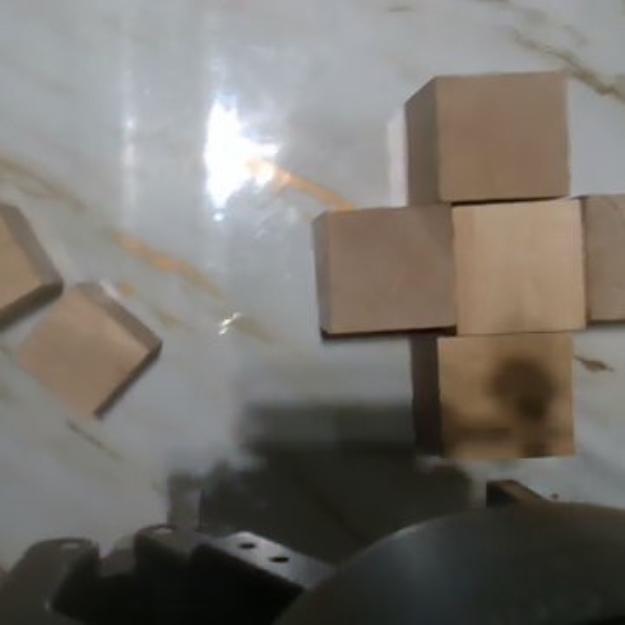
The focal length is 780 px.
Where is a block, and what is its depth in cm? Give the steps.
Pixel: (490, 118)
Endpoints: (406, 141), (566, 134)
Size in pixels = √((566 - 406)² + (141 - 134)²) = 160 px
True size ≈ 7.6 cm
Depth = focal length · true size / size in pixels = 780 · 7.6 / 160 = 37.0 cm
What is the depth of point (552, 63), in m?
0.41
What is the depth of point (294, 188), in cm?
42.1
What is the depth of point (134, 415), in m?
0.43
